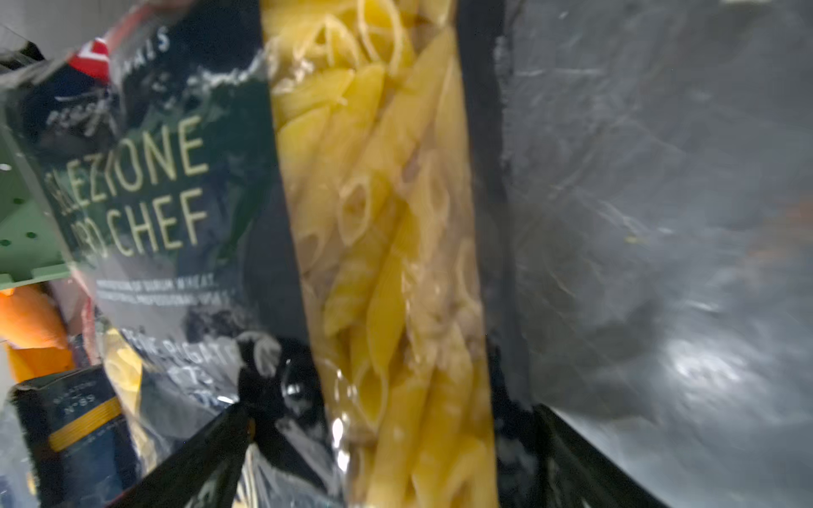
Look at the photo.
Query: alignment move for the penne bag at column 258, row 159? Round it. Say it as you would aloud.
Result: three centimetres left, eight centimetres up
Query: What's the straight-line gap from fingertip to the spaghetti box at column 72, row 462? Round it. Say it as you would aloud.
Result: twenty-three centimetres
